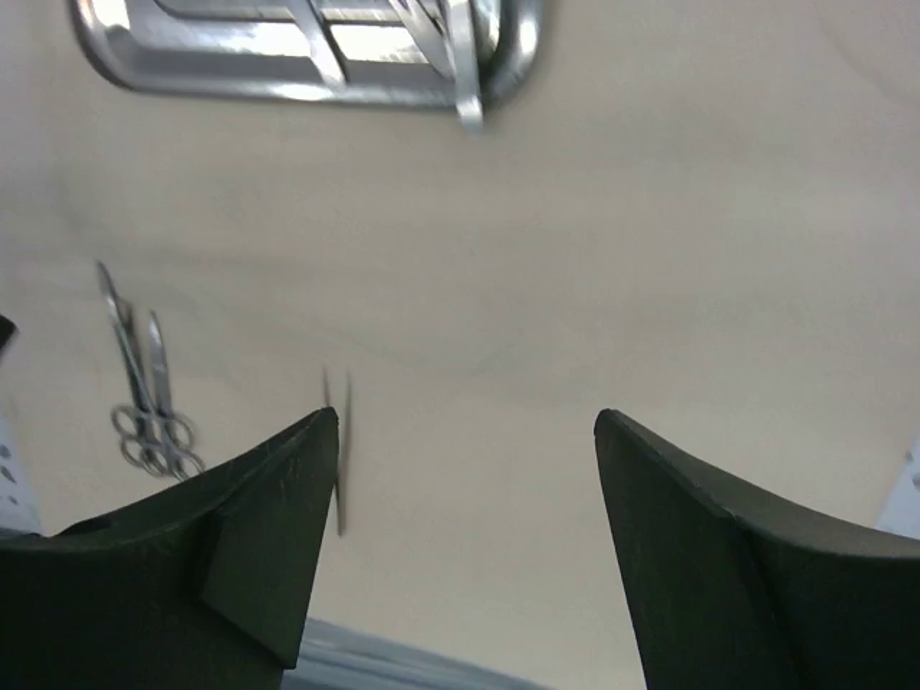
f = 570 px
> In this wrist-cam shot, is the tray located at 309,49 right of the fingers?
no
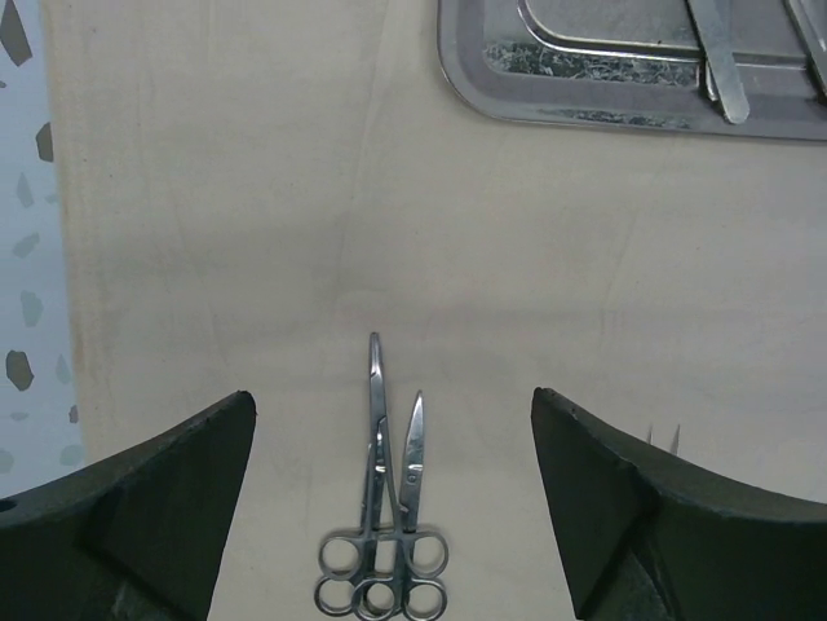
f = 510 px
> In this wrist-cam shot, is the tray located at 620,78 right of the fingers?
yes
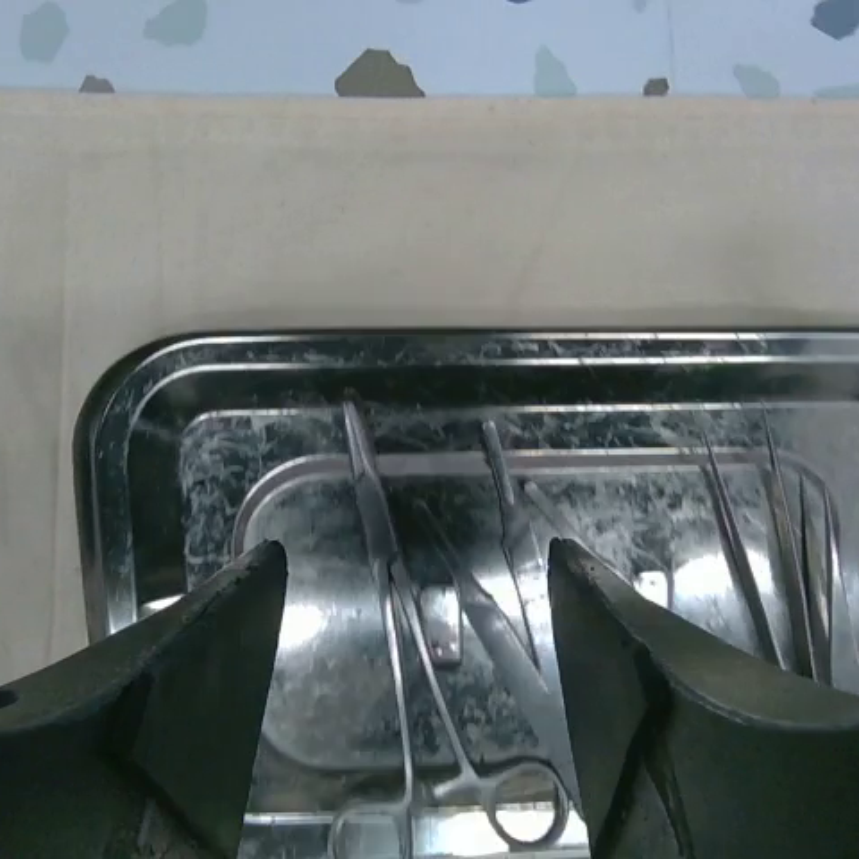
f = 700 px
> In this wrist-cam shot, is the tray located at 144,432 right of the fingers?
no
